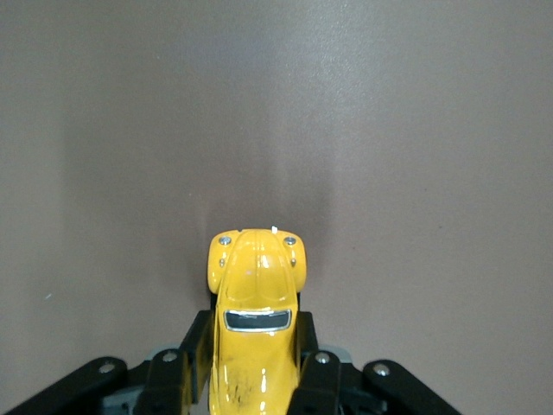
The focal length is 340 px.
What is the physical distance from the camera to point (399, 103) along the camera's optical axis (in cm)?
17.3

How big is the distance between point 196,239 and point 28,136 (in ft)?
0.326

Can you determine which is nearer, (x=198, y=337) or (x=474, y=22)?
(x=198, y=337)

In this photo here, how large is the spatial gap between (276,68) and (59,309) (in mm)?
166

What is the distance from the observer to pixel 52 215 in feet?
0.552

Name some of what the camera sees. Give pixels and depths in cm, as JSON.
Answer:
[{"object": "car", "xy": [255, 311], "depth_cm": 13.9}]

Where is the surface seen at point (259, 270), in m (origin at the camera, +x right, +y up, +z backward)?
(-0.008, -0.026, -0.142)

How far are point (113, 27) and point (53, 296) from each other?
140 millimetres

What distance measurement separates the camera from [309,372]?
0.109 metres

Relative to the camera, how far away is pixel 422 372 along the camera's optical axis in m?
0.177

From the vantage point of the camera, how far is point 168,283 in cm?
17.1

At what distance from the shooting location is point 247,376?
13.3 centimetres

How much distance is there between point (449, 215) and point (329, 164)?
6.9cm

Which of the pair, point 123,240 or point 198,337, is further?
point 123,240

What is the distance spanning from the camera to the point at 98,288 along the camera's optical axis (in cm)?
17.0

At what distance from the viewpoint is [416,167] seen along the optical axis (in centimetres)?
17.4

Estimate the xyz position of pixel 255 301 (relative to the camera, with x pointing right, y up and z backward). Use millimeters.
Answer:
(-10, -39, -140)
